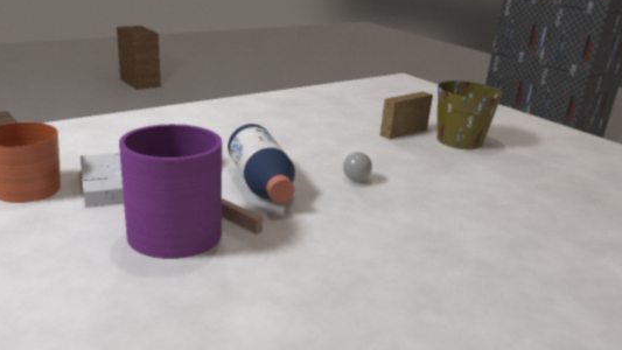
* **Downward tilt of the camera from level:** 24°
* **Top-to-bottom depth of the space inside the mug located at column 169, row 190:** 10.5 cm
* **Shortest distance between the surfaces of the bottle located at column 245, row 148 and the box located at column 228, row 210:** 3.1 cm
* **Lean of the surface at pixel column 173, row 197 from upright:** 0°
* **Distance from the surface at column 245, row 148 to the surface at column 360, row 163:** 15.1 cm
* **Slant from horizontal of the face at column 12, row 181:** 85°
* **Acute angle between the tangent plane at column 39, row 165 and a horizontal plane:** 86°
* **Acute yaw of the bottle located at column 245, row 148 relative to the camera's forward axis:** 22°
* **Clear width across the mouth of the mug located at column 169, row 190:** 8.9 cm
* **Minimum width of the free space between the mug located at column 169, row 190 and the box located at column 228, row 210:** 1.4 cm
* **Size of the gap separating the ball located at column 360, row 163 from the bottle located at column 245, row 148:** 7.9 cm
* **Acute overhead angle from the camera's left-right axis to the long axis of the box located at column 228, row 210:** 40°
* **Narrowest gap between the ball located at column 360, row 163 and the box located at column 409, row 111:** 16.2 cm
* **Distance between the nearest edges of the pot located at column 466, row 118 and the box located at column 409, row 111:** 1.8 cm
